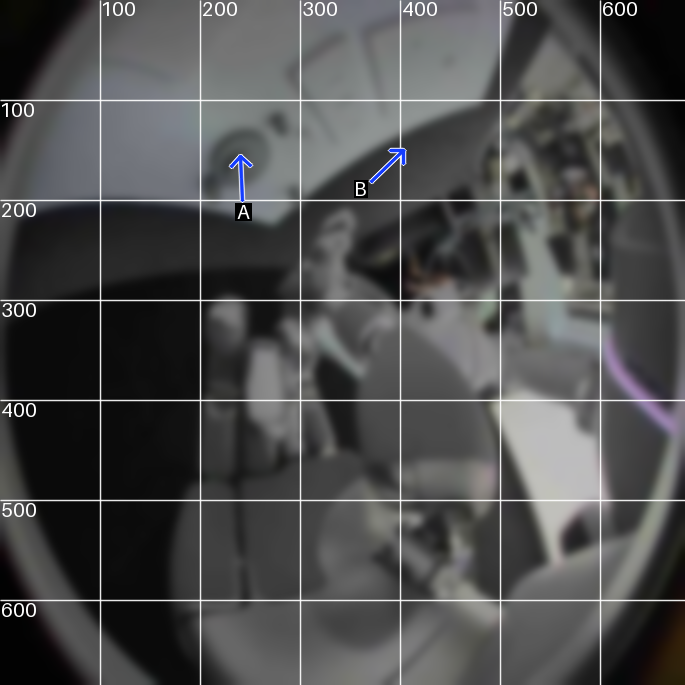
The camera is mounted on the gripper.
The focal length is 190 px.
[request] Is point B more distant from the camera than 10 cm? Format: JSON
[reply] {"estimate": true}
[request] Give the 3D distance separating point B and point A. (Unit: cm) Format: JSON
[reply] {"estimate_cm": 26.6}
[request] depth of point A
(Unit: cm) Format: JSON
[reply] {"estimate_cm": 13.8}
